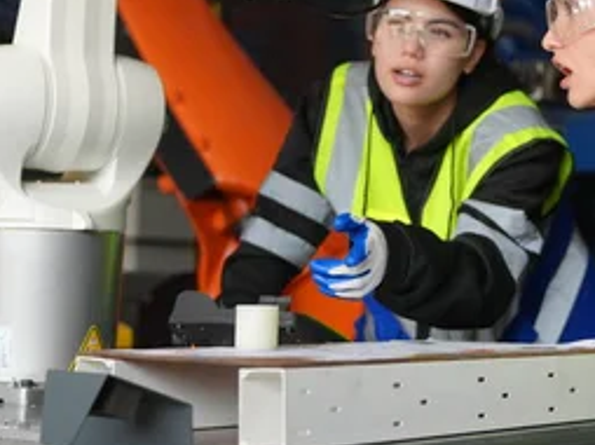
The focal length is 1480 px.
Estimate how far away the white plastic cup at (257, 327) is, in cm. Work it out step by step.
Opposite edges: (257, 303), (256, 351)
Physical size ≈ 6.3 cm
Size in pixels = √((257 − 256)² + (351 − 303)²) = 48 px
Distance = focal length × physical size / size in pixels = 1480 × 6.3 / 48 = 194.2 cm
